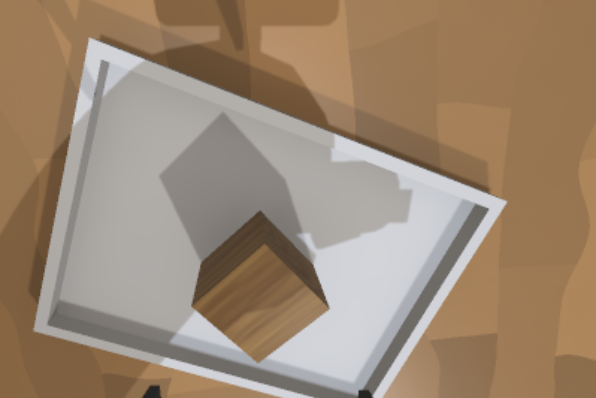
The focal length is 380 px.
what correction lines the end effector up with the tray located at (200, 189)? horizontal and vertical Jog 25 millimeters left and 36 millimeters up.
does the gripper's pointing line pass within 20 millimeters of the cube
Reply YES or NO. YES.
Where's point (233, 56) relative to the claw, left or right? Left!
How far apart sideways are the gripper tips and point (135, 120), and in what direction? Looks like 49 millimeters left.
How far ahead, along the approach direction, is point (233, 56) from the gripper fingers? 79 millimeters in the pointing direction.
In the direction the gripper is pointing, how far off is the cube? 40 millimeters along the approach axis.
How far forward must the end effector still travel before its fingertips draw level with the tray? Approximately 75 millimeters.
